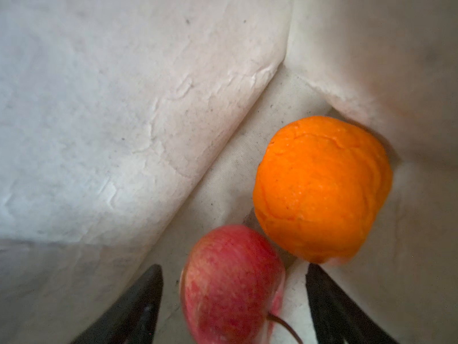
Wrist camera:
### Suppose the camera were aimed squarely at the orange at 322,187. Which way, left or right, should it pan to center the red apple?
left

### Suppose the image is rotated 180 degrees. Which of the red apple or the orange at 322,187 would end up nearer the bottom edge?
the orange

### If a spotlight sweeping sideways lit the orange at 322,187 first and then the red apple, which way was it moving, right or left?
left

